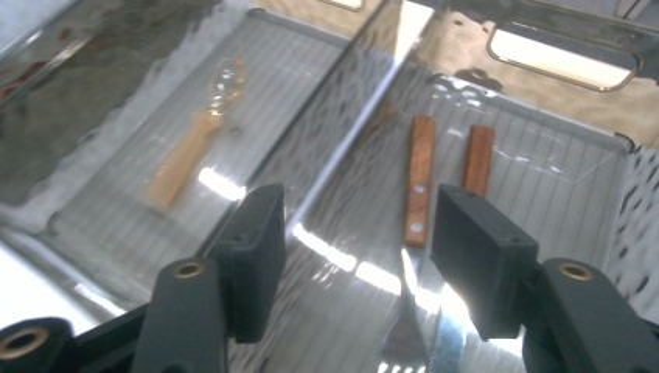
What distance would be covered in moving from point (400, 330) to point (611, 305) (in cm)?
15.2

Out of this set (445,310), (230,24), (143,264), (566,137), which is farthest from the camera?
(230,24)

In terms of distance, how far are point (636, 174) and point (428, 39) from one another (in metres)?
0.159

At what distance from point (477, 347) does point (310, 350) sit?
0.094 m

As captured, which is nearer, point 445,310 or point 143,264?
point 445,310

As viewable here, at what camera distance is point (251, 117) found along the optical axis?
10.44 inches

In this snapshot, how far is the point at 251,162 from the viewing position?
0.812ft

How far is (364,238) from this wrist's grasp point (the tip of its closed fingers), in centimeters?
11.1

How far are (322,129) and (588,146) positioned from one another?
0.626ft

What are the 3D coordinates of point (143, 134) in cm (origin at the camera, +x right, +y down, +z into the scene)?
(-14.6, -4.1, 26.4)

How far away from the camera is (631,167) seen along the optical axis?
22.3 cm

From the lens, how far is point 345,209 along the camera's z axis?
0.216 metres

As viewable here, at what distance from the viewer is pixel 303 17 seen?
0.995 ft

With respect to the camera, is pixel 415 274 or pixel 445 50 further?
pixel 445 50

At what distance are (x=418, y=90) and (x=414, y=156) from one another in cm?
6.8

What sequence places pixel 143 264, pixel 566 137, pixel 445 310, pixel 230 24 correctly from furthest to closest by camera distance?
pixel 230 24 > pixel 566 137 > pixel 143 264 > pixel 445 310

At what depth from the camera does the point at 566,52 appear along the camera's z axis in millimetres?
212

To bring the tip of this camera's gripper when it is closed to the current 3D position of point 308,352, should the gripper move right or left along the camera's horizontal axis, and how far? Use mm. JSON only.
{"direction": "left", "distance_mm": 20}

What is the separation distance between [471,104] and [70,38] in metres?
0.286

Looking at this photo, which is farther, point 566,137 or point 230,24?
point 230,24

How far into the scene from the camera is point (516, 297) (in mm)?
70

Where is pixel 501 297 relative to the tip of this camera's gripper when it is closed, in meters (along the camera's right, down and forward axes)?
(0.027, 0.017, -0.042)

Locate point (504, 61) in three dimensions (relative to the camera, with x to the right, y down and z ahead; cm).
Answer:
(12.5, -8.9, 23.8)

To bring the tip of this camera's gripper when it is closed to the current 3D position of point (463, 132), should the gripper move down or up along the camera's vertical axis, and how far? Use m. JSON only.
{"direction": "up", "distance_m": 0.046}

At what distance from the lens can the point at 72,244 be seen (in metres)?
0.227

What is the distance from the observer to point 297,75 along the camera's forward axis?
28.3cm

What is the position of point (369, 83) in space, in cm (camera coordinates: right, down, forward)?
(2.9, -7.5, 24.6)
